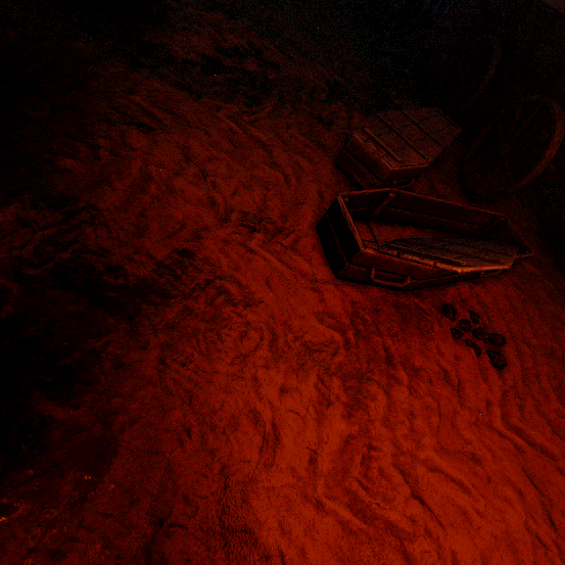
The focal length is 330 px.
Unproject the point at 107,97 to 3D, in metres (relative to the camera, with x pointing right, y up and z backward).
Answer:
(-1.31, 1.39, -2.37)

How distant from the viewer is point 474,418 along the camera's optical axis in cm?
214

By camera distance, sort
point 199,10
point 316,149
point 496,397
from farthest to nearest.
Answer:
point 199,10 > point 316,149 > point 496,397

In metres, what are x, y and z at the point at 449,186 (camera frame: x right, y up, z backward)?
(1.98, 1.15, -3.86)

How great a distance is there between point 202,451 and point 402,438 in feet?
3.61

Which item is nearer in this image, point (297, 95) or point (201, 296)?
point (201, 296)

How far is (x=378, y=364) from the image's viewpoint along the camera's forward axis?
205cm

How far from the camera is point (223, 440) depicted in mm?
1494

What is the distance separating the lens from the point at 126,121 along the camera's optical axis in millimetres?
2318

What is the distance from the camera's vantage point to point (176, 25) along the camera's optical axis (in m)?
3.16

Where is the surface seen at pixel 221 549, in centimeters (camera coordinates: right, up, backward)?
(-24, -103, -132)

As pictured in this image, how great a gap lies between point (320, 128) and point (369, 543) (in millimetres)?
3349

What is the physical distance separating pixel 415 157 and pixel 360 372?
208cm

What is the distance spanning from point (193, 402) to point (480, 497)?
1.64m

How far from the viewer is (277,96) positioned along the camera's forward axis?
3.33 m

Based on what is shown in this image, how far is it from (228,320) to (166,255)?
20.3 inches

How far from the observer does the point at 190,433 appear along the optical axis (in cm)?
146

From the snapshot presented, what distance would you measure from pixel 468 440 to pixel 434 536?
607 millimetres

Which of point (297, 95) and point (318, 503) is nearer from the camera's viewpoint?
point (318, 503)

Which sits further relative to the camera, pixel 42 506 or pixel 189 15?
pixel 189 15

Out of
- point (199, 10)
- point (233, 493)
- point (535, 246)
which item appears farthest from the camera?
point (535, 246)

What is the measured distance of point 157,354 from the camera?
1.58m

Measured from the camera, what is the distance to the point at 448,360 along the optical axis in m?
2.30
